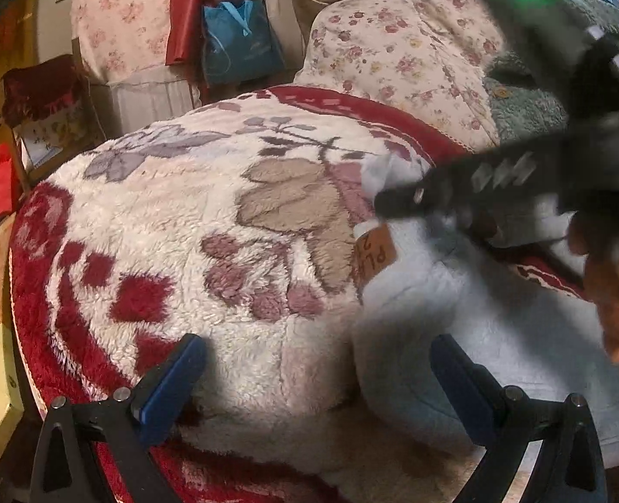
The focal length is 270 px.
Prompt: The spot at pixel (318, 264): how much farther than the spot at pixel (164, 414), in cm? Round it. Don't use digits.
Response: Nine centimetres

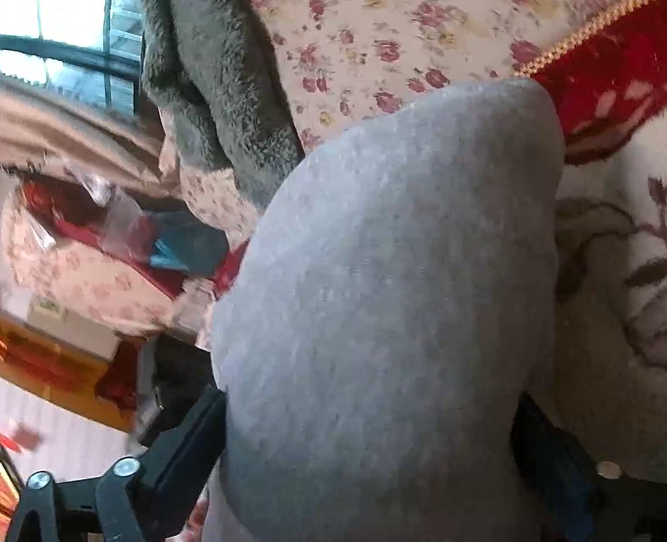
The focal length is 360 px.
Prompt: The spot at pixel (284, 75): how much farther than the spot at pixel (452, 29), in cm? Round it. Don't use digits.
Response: Nineteen centimetres

